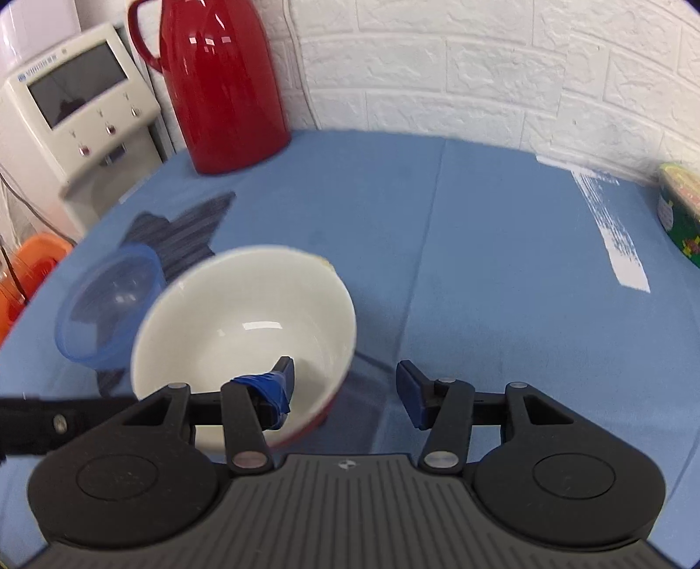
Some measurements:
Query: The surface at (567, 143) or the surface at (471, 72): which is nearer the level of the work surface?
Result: the surface at (567, 143)
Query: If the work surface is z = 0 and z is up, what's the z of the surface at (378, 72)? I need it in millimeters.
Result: 79 mm
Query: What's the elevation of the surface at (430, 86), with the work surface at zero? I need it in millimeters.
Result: 64 mm
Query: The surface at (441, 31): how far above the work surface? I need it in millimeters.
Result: 135 mm
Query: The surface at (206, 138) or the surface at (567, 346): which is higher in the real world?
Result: the surface at (206, 138)
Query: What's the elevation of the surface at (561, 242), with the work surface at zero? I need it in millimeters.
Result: 0 mm
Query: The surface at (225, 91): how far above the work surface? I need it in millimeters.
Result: 95 mm
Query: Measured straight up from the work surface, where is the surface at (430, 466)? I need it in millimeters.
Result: 97 mm
